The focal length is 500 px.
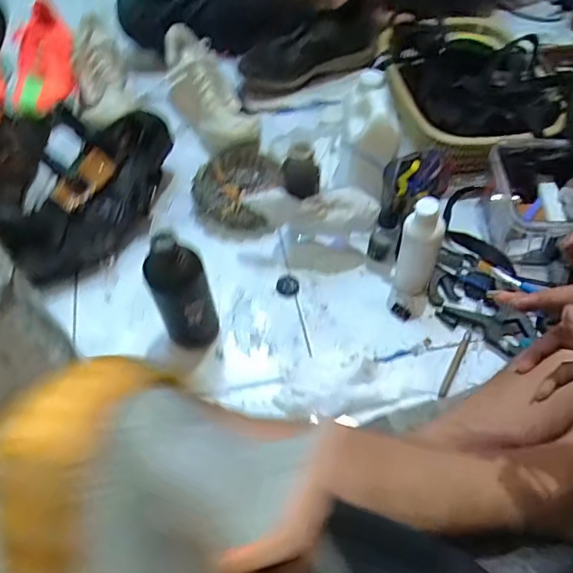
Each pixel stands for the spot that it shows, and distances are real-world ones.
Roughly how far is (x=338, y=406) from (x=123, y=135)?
0.502 m

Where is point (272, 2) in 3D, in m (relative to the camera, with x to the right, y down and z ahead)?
(-0.027, -0.549, 0.964)

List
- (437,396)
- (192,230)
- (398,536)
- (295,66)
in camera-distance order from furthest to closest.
(295,66) > (192,230) > (437,396) > (398,536)

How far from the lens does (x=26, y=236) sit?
0.679m

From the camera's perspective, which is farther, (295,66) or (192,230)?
(295,66)

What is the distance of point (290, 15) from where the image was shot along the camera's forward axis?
3.372 ft

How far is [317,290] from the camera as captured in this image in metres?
0.694

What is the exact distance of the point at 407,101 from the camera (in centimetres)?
77.9

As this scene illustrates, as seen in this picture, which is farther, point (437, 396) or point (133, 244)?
point (133, 244)

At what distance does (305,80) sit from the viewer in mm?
1078

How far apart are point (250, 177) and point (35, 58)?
17.66 inches

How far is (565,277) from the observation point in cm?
69.4

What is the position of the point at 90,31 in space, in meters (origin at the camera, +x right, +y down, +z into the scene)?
(-0.345, -0.448, 0.878)

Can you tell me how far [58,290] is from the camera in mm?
684

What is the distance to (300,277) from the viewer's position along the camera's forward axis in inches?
27.87

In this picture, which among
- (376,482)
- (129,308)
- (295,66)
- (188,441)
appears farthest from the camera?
(295,66)

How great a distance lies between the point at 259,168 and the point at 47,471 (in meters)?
0.675

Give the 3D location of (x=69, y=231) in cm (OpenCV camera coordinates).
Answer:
(-30.4, -7.7, 69.8)

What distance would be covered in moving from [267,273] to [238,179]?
0.611ft

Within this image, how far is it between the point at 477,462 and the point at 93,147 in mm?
643

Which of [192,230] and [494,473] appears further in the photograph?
[192,230]

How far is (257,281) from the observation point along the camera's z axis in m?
0.706

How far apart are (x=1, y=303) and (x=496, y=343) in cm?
56.2
